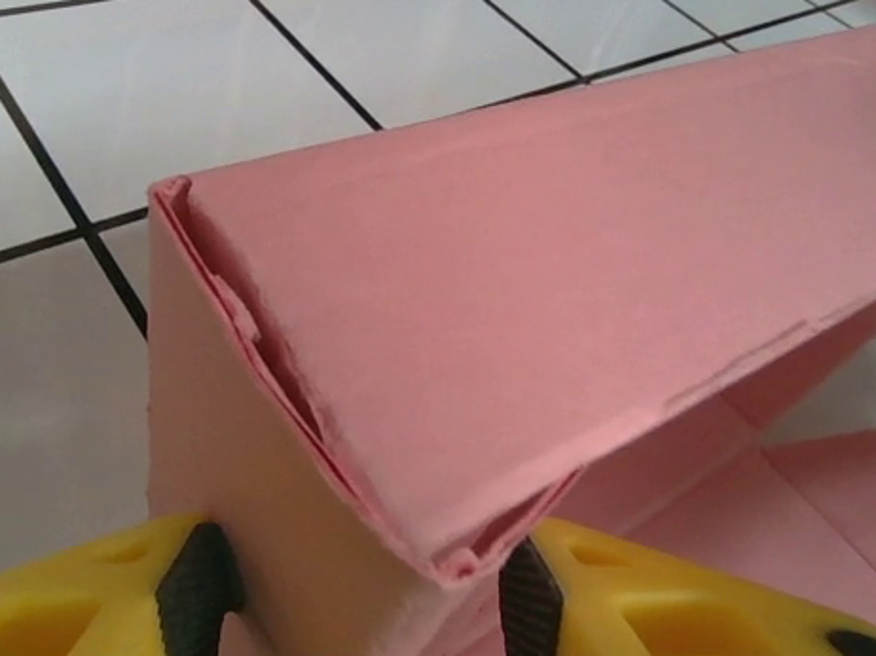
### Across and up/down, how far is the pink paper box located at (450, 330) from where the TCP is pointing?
0.008 m right / 0.038 m up

